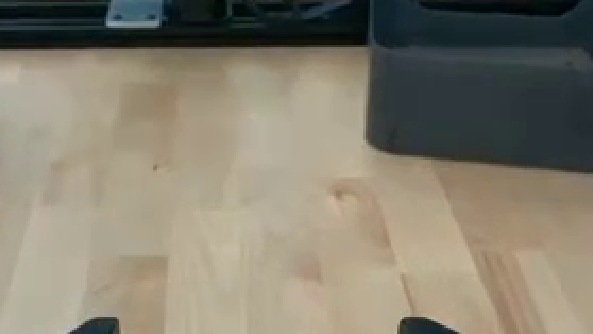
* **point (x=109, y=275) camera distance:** 16 inches
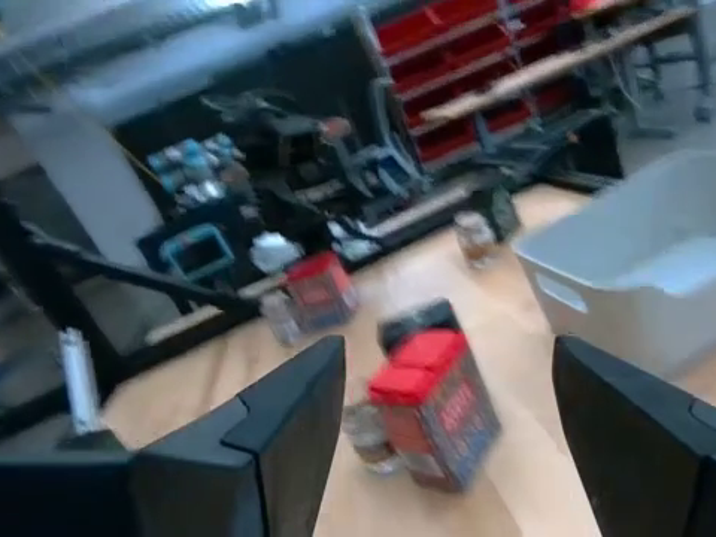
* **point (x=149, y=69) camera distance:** 171 inches
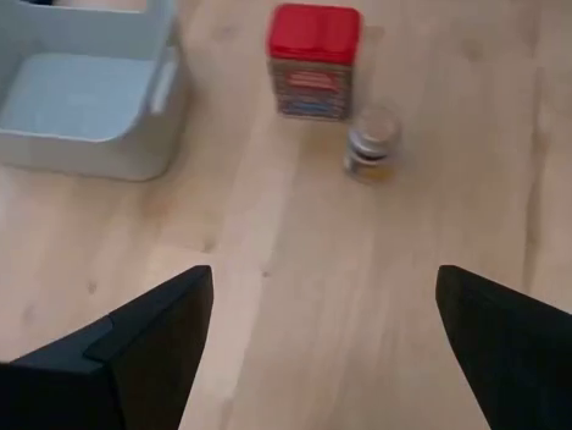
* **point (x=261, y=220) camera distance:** 13 inches
